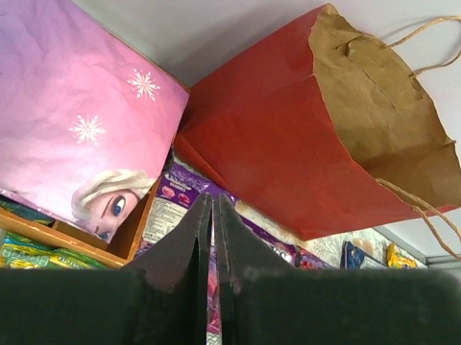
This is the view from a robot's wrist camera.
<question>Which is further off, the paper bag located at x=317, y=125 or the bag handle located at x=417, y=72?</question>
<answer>The bag handle</answer>
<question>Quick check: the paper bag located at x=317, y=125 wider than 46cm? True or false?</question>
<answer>False</answer>
